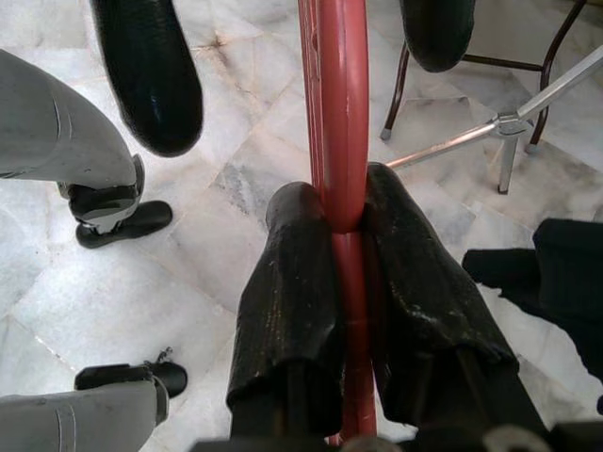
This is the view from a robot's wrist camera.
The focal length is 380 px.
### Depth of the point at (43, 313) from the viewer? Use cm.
I'd estimate 72.3 cm.

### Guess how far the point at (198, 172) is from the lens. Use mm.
About 872 mm.

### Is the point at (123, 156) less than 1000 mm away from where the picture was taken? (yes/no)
yes

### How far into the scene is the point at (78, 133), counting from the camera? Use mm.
The depth is 319 mm.

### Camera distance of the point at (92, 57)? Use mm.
It's roughly 902 mm from the lens.

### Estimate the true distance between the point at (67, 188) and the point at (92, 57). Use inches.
I'd say 24.5 in.

